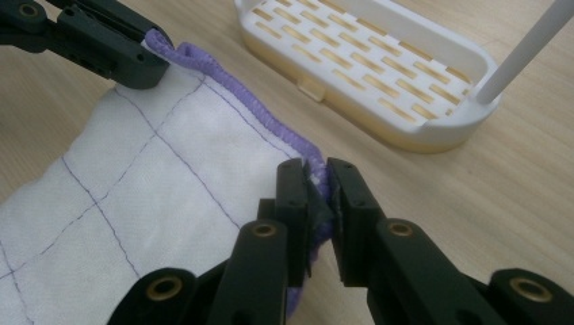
Operator: Which object, the cloth @ (156, 183) or the tray @ (366, 61), has more distance to the camera?
Robot: The tray
Operator: Work out how far the tray @ (366, 61) is from the spot at (512, 168).
Robot: About 3.8 inches
Operator: I'm trying to tell which is farther from the camera, the spot at (75, 306) or the spot at (512, 168).
Robot: The spot at (512, 168)
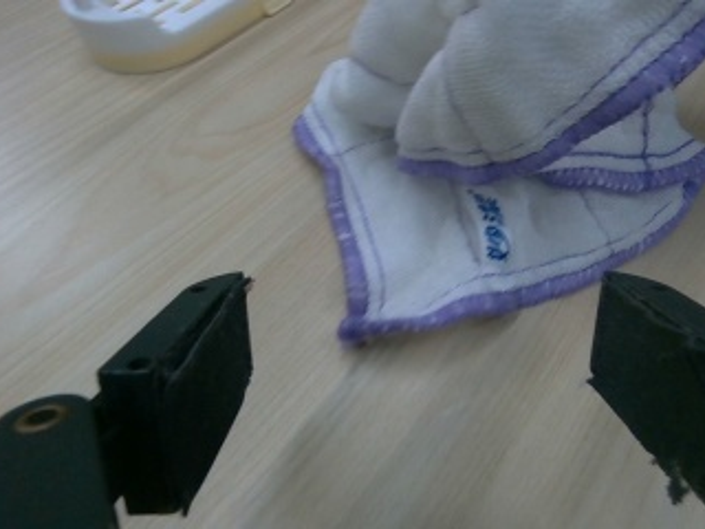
Operator: Which object, the spot at (573, 303) or the spot at (89, 203), has more distance to the camera?
Robot: The spot at (89, 203)
Operator: Work out how far the cloth @ (470, 236) is from the spot at (153, 428).
Robot: About 4.4 inches
Operator: I'm trying to tell which is farther from the camera, the spot at (153, 428) or the cloth @ (470, 236).
Robot: The cloth @ (470, 236)
